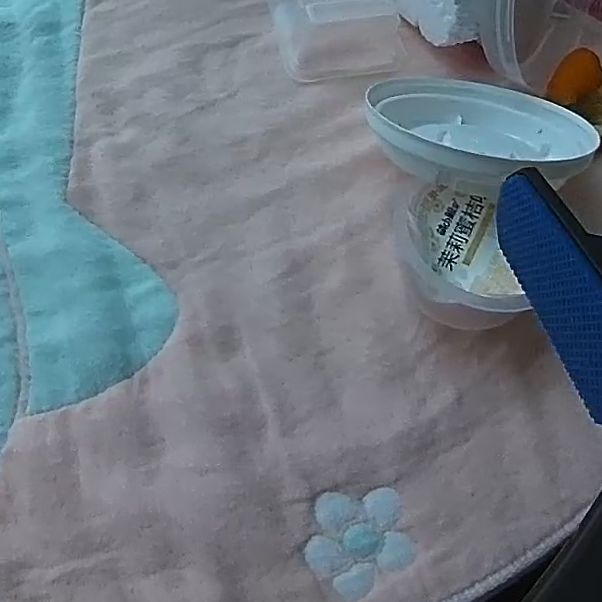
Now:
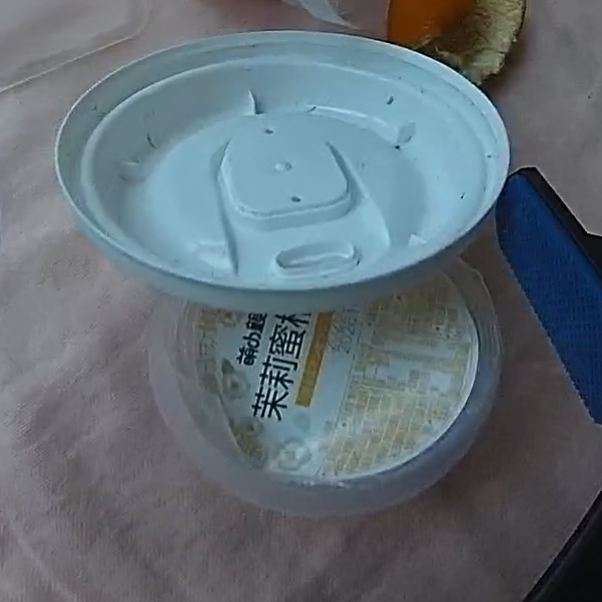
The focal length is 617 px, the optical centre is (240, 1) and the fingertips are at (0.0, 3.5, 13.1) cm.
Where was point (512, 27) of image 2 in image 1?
out of view
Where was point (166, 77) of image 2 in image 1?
[413, 93]
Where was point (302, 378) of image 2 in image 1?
[468, 250]
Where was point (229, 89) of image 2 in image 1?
[447, 110]
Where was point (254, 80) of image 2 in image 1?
[461, 109]
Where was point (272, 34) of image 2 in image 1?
[479, 85]
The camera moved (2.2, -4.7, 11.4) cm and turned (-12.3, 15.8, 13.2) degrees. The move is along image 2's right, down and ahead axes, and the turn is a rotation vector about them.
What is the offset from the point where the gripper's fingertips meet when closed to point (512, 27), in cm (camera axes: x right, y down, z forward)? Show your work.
In image 1: out of view, so can't triangulate
Depth by eye ~ 17.6 cm
Right of the camera ~ 8.3 cm
Down from the camera ~ 0.8 cm
From the fingertips = (right, down, depth) - fingertips = (8.3, 0.8, 17.6) - (0.0, 3.5, 13.1) = (8.3, -2.7, 4.5) cm
Between the fingers? no
